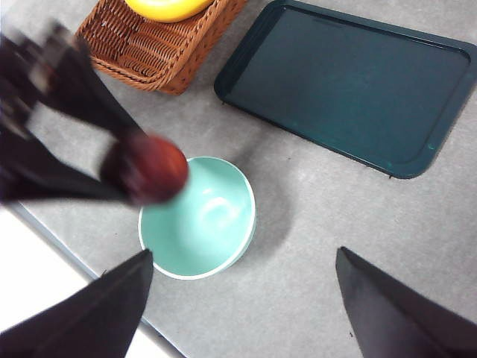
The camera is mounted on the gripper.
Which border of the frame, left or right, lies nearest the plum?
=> left
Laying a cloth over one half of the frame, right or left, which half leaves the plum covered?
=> left
